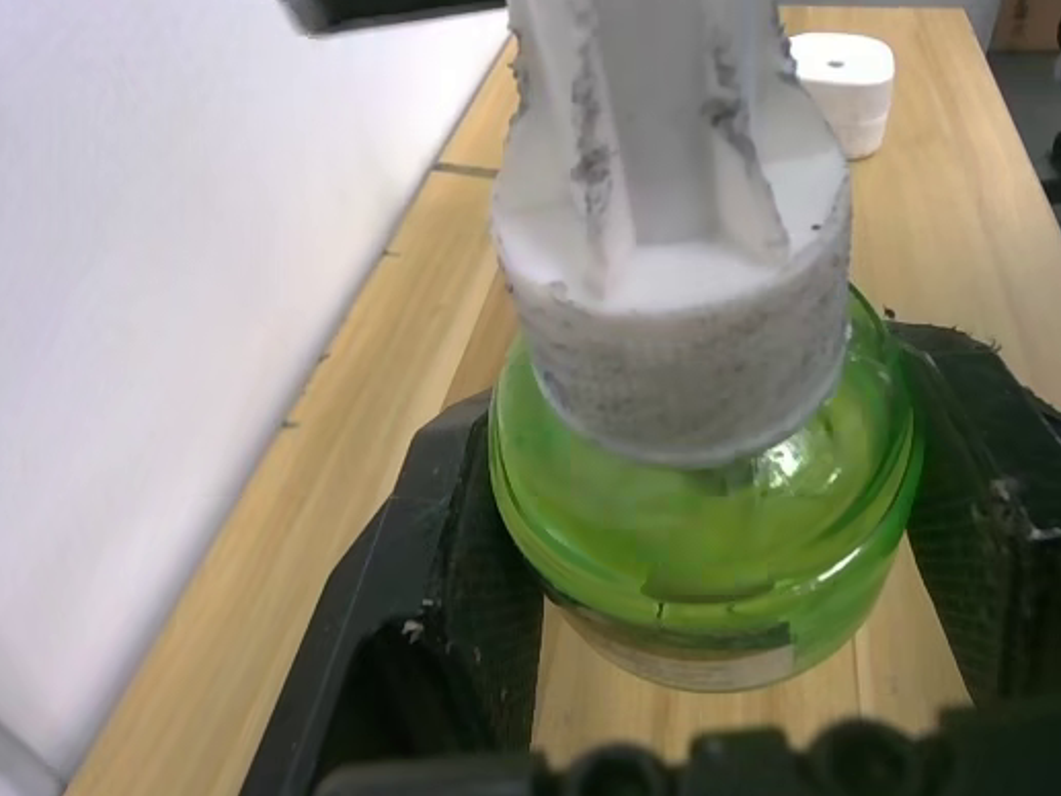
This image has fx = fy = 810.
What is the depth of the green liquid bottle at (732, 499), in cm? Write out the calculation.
Physical size ≈ 3.7 cm
Opposite edges: (508, 533), (922, 471)
Size in pixels = √((922 − 508)² + (533 − 471)²) = 419 px
Depth = focal length × physical size ÷ size in pixels = 810 × 3.7 ÷ 419 = 7.2 cm
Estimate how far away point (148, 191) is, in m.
0.281
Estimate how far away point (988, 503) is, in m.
0.063
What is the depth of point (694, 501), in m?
0.065
